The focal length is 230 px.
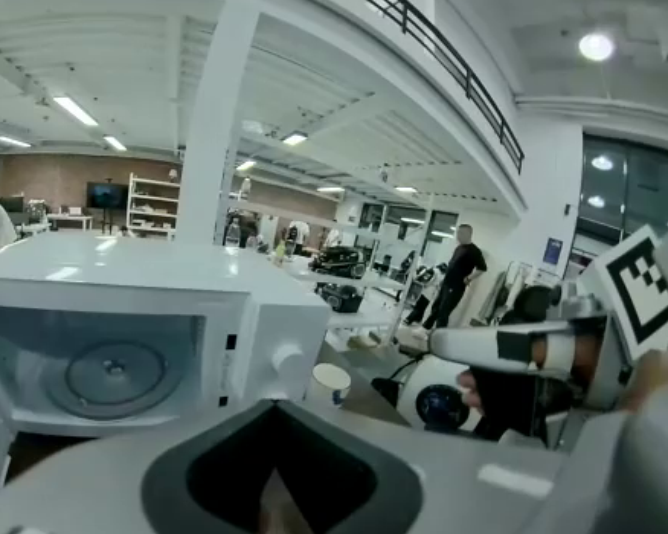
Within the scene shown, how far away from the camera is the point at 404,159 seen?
3.693 m

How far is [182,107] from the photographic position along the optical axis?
2504 millimetres

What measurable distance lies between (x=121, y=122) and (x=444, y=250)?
265.65 inches

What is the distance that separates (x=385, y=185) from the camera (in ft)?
5.899

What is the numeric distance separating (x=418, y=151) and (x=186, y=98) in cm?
320.7

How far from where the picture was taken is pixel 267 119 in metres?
2.958

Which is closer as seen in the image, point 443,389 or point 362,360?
point 443,389

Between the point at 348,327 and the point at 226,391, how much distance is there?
72.91 inches

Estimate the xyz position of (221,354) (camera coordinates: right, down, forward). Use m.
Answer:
(-0.123, 0.098, 0.224)

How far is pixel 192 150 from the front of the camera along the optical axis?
94.0 centimetres

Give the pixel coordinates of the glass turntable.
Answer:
(107, 368)

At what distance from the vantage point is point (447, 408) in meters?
0.627

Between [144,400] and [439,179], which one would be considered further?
[439,179]

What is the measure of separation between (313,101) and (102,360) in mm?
2976

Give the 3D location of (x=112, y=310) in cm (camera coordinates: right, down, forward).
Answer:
(-19.3, 3.4, 14.1)

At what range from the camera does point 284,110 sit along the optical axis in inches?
105.23

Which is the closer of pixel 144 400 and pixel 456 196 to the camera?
pixel 144 400

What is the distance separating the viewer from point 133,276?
166 mm
